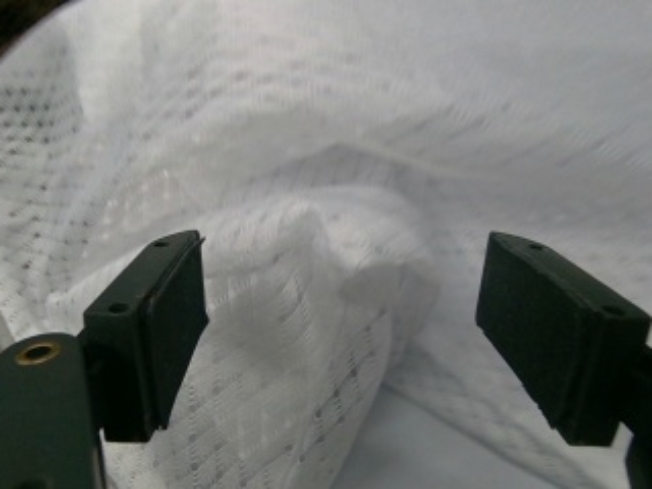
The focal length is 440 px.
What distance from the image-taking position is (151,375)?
73 millimetres

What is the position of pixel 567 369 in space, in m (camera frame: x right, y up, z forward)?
(0.040, -0.021, 0.075)

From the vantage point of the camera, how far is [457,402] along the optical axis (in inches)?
5.72

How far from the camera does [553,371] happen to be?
7.9cm

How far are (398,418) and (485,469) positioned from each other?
0.029m

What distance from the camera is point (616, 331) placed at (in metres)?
0.069

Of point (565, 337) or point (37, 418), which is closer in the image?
point (37, 418)

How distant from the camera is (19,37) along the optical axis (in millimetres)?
341

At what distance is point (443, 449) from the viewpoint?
0.137 m

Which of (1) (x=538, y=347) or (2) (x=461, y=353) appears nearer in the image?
(1) (x=538, y=347)

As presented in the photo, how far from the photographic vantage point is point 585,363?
2.84 inches

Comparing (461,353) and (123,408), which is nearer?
(123,408)

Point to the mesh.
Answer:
[331,131]

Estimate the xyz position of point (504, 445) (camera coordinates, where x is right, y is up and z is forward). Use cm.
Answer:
(5.3, -6.0, 13.5)

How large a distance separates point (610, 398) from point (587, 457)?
0.066 meters

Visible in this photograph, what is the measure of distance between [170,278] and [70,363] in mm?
24

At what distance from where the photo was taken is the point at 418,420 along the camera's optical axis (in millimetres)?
144
